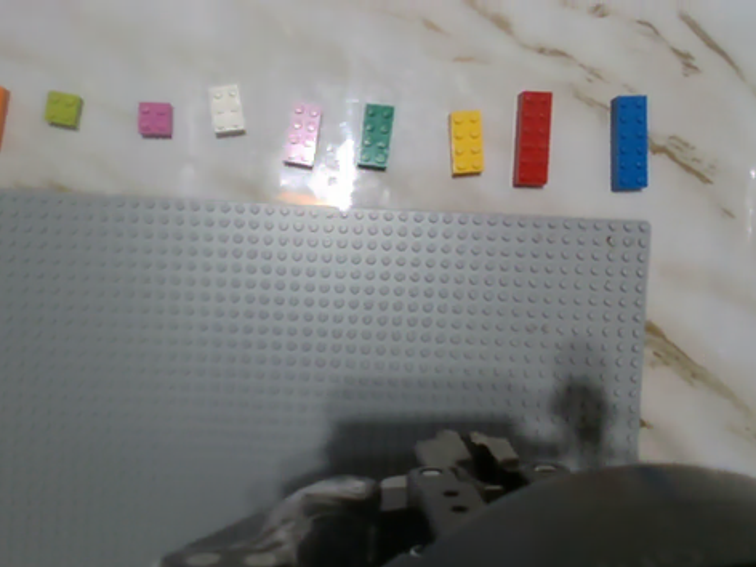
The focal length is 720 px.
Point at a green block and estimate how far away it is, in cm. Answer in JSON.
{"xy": [378, 120], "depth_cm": 38.4}
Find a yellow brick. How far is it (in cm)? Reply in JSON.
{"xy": [466, 120], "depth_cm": 38.4}
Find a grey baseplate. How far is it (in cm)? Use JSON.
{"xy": [196, 353], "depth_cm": 38.5}
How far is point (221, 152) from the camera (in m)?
0.390
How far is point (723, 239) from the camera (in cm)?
39.1
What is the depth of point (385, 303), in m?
0.387
